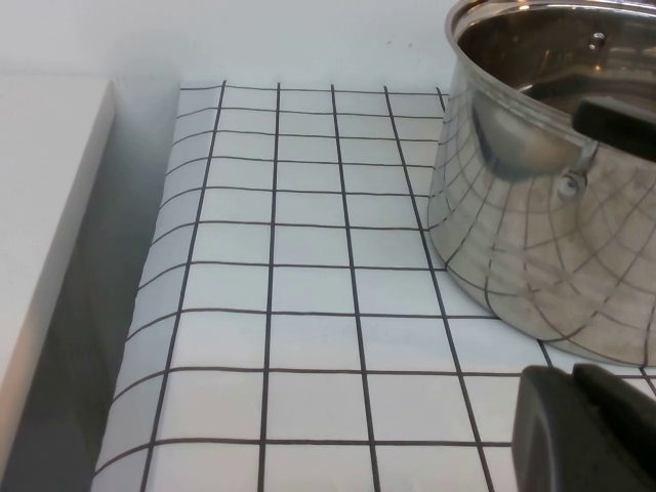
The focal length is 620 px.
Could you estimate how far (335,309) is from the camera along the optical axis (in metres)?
0.349

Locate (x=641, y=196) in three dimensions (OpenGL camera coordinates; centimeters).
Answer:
(12.9, 2.4, -25.5)

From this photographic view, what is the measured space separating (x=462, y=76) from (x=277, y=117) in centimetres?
23.7

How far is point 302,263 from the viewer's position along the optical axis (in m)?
0.377

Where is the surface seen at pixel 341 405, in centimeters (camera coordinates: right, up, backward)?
(0.8, -7.3, -29.8)

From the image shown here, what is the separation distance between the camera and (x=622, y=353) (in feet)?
1.033

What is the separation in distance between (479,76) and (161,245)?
0.222 metres

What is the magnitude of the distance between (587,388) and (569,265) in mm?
211

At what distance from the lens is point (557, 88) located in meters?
0.437

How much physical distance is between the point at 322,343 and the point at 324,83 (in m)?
0.331

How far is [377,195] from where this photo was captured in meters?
0.441

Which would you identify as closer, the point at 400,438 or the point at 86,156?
the point at 400,438

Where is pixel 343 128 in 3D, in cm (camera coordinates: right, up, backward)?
(1.6, 10.5, -51.5)

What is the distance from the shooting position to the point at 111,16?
0.544 m

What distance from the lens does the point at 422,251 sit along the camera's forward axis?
39.3cm

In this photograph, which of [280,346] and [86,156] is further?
[86,156]

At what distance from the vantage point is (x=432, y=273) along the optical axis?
37.6cm

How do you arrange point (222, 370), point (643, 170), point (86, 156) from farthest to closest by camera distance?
point (86, 156) > point (222, 370) > point (643, 170)

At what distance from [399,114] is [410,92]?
0.050m

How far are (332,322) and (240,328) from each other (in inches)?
1.98

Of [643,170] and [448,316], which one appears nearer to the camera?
[643,170]

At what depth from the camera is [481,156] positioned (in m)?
0.312

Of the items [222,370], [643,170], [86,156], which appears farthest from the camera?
[86,156]
